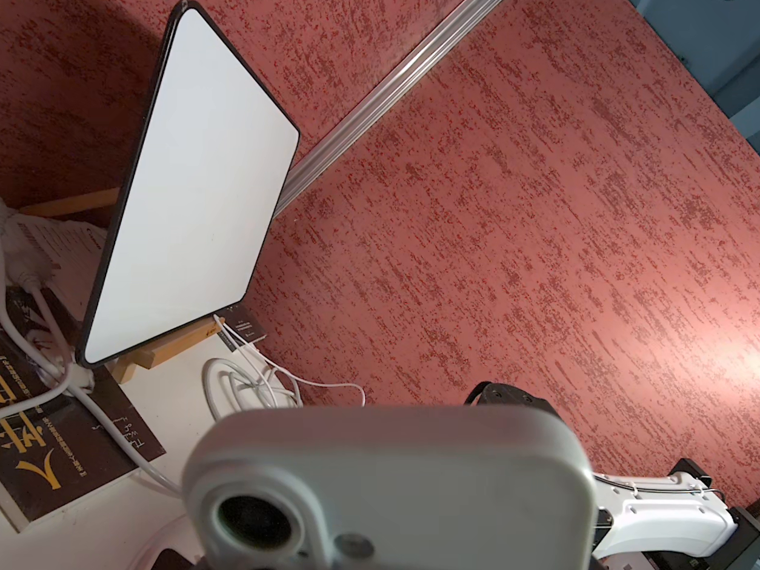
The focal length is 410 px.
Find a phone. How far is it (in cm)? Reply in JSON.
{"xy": [325, 533], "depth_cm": 7.1}
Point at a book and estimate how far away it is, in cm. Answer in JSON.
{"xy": [46, 455], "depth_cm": 32.5}
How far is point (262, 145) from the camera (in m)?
0.547
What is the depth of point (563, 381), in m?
0.793
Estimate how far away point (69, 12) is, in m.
0.367
